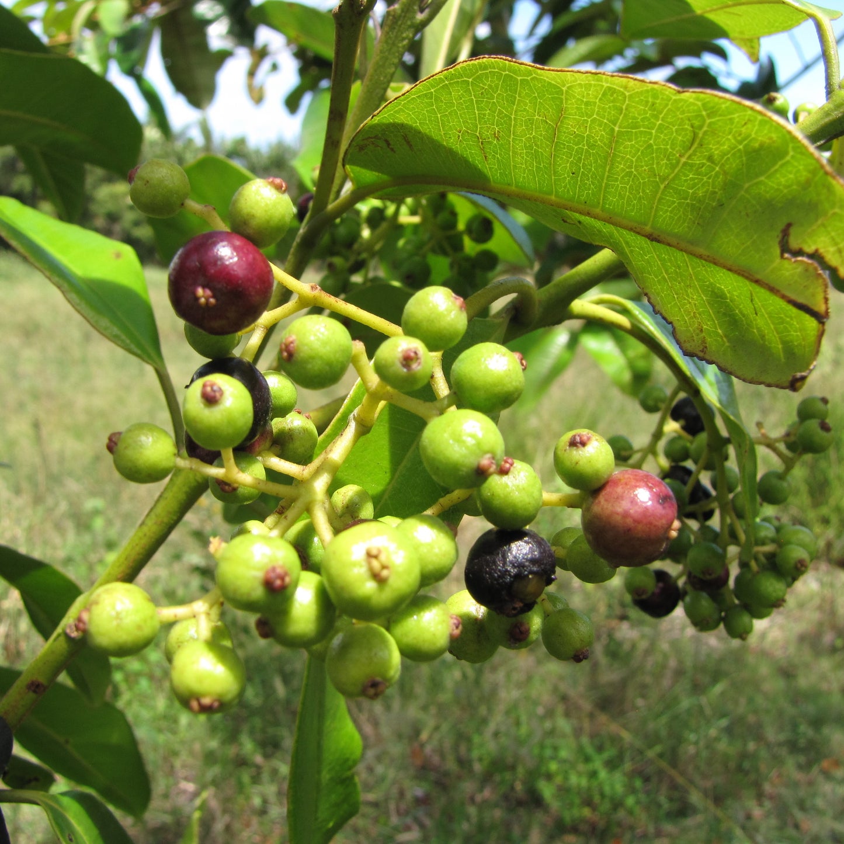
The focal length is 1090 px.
The shiny berry skin near (219, 282) is roughly 10 mm across.
